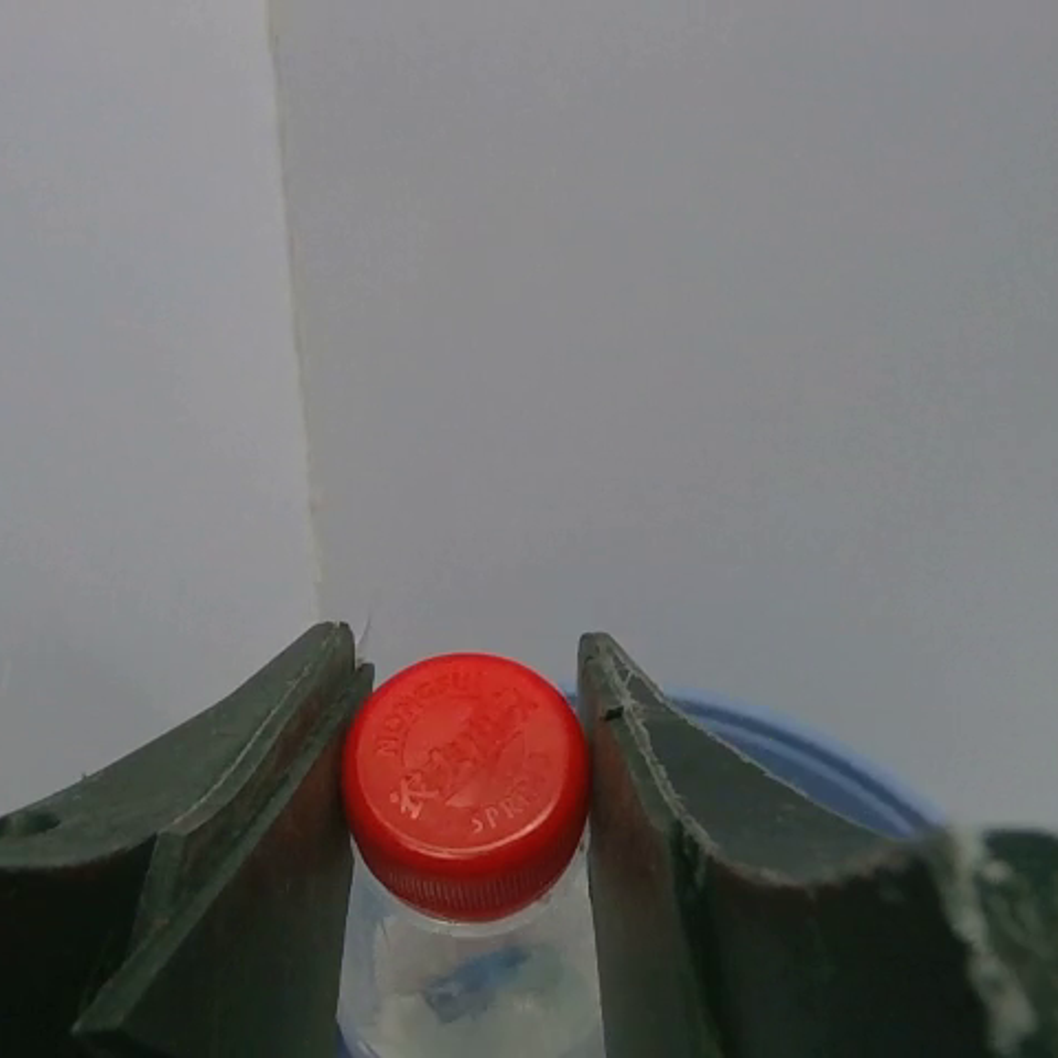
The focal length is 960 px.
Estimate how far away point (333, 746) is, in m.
0.11
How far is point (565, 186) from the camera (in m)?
0.34
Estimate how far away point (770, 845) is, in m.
0.07
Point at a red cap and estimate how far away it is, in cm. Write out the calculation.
Pixel: (468, 754)
Edges: (465, 655), (465, 920)
Span in the image = 920 - 655 = 265 px
True span ≈ 3.0 cm
Distance from the camera = focal length * true span / span in the image = 960 * 3.0 / 265 = 10.9 cm
